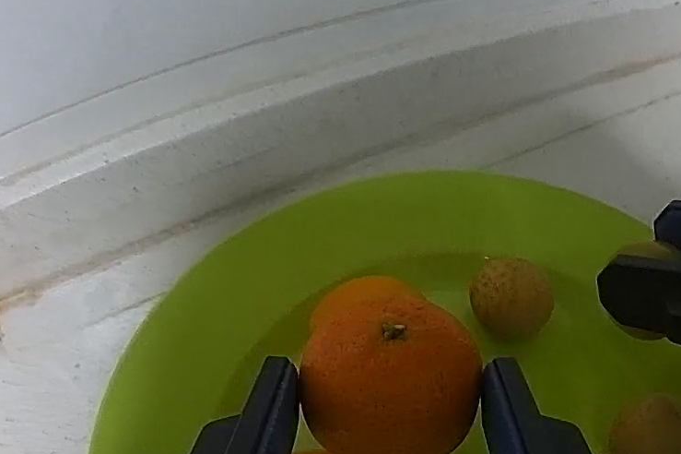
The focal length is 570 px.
Operator: If a tool sweeps the large orange at (x=388, y=374) rightward in the camera image, does the large orange at (x=388, y=374) get closer to the yellow fruit at (x=511, y=299)?
Robot: Yes.
Operator: Which direction, as seen by the camera, would carry the large orange at (x=388, y=374) toward the yellow fruit at (x=511, y=299) rather than away from it: right or left?
Robot: Right.
Operator: To make 'the yellow fruit at (x=511, y=299) is ___ the camera than the large orange at (x=388, y=374)' false, which would you put in the blank, closer to or farther from?
Robot: Closer to.
